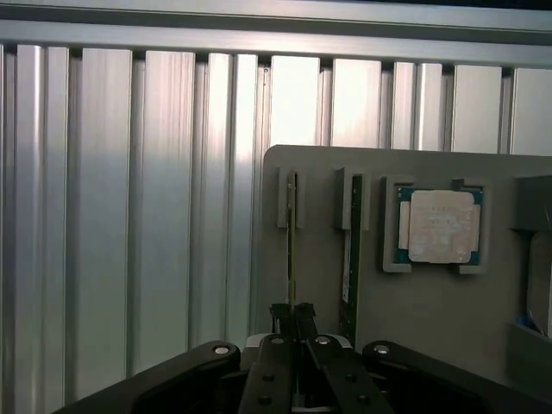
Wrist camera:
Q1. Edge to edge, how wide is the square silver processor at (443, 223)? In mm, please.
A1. Around 43 mm across.

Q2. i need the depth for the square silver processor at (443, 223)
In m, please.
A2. The camera is 0.200 m from the square silver processor at (443, 223).

